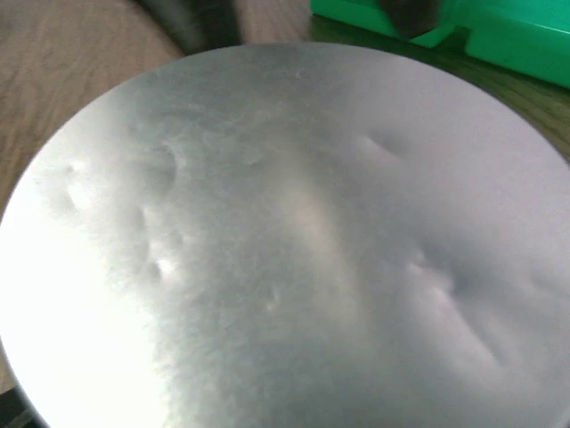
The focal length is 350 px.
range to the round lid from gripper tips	5.0 centimetres.
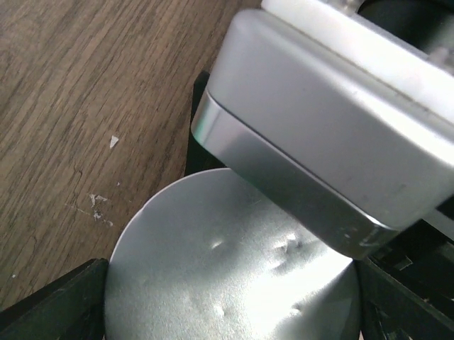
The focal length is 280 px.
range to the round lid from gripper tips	1.2 centimetres.
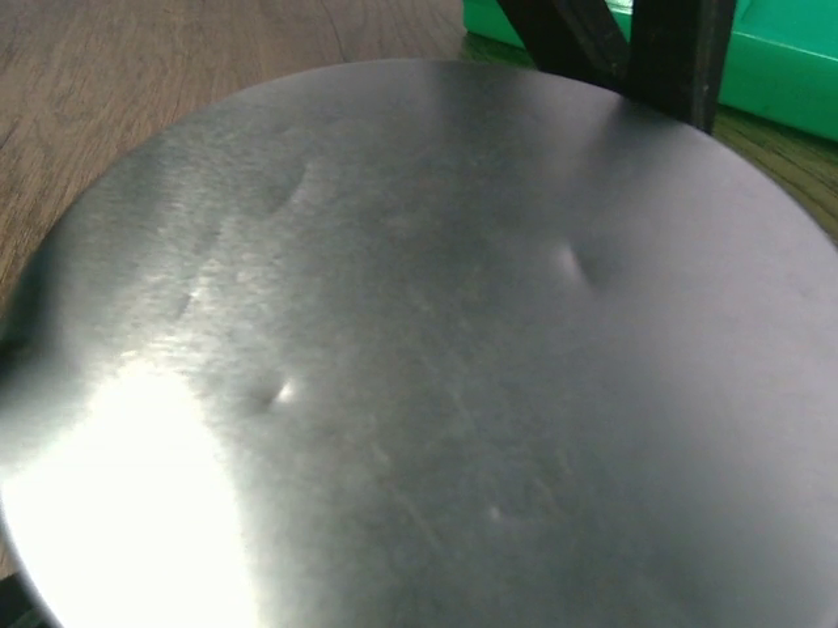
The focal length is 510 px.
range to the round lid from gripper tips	5.9 centimetres.
